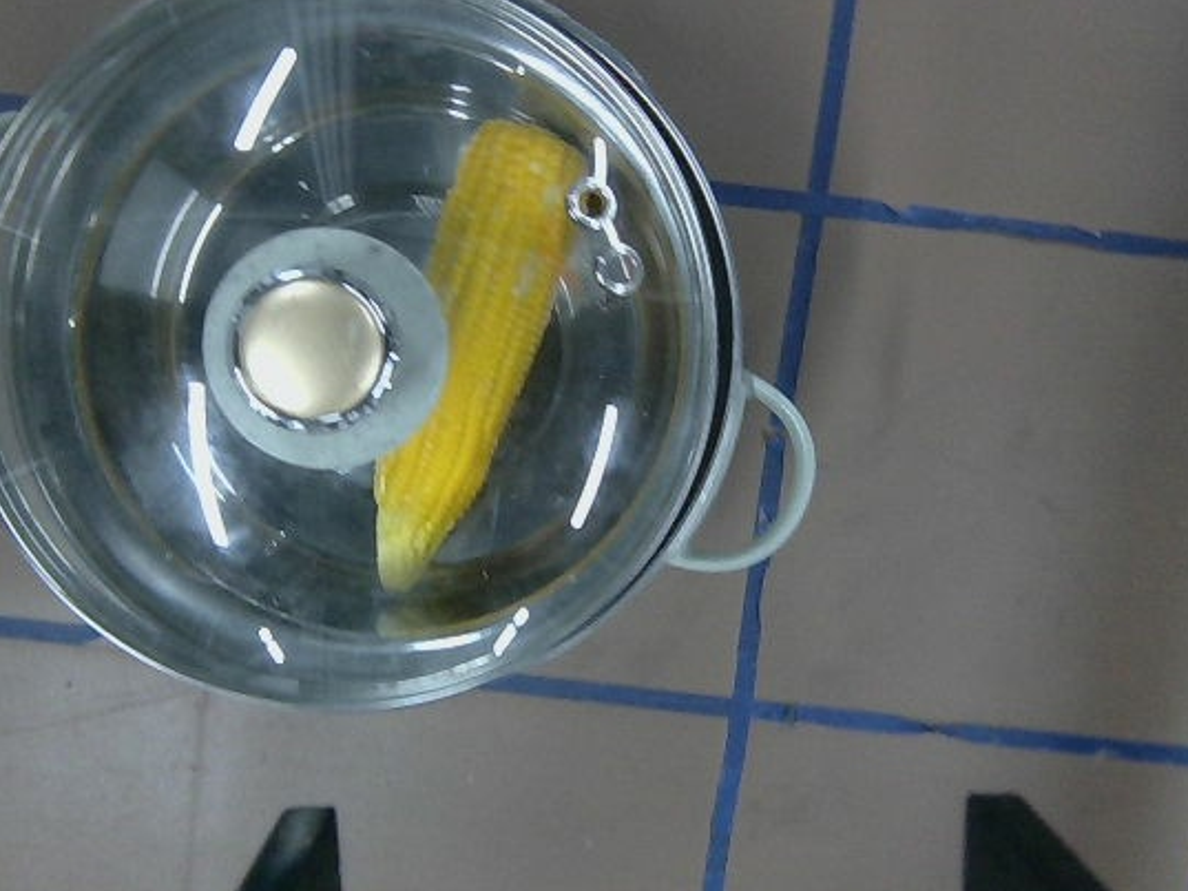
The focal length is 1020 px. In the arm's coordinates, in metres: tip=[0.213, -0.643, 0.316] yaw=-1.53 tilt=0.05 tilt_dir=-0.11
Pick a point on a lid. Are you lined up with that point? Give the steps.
Lid: pixel (144, 430)
Where the gripper would land: (603, 603)
Error right in the picture ≈ -0.165 m
Error up in the picture ≈ 0.060 m
Picture right, in the arm's axes = (cos(yaw), sin(yaw)) = (cos(-1.53), sin(-1.53)) = (0.041, -0.999)
Picture up, in the arm's axes = (-sin(yaw), cos(yaw)) = (0.999, 0.041)
Move = error right × picture right + error up × picture up = -0.165 × (0.041, -0.999) + 0.060 × (0.999, 0.041) = (0.053, 0.167) m
New position = tip + move = (0.213, -0.643) + (0.053, 0.167) = (0.266, -0.476) m
Distance to move = √(0.053² + 0.167²) = 0.175 m
Lined up (within 0.02 m)? 0.175 ≥ 0.02, so no
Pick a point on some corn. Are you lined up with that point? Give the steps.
Corn: pixel (476, 361)
Where the gripper would land: (603, 603)
Error right in the picture ≈ -0.045 m
Error up in the picture ≈ 0.084 m
Picture right, in the arm's axes = (cos(yaw), sin(yaw)) = (cos(-1.53), sin(-1.53)) = (0.041, -0.999)
Picture up, in the arm's axes = (-sin(yaw), cos(yaw)) = (0.999, 0.041)
Move = error right × picture right + error up × picture up = -0.045 × (0.041, -0.999) + 0.084 × (0.999, 0.041) = (0.082, 0.048) m
New position = tip + move = (0.213, -0.643) + (0.082, 0.048) = (0.295, -0.595) m
Distance to move = √(0.082² + 0.048²) = 0.095 m
Lined up (within 0.02 m)? 0.095 ≥ 0.02, so no
